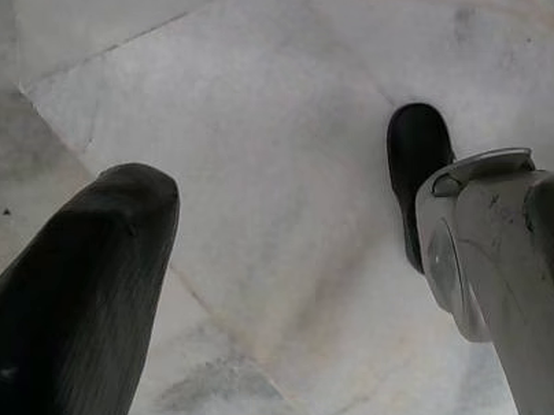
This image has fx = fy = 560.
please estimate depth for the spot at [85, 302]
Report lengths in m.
about 0.066m
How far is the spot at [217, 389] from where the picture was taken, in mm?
about 686mm
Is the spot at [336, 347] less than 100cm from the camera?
yep
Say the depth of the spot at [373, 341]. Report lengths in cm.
about 65.5cm
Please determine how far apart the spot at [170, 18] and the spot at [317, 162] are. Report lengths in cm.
about 22.8cm
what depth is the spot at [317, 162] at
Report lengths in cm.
about 62.5cm
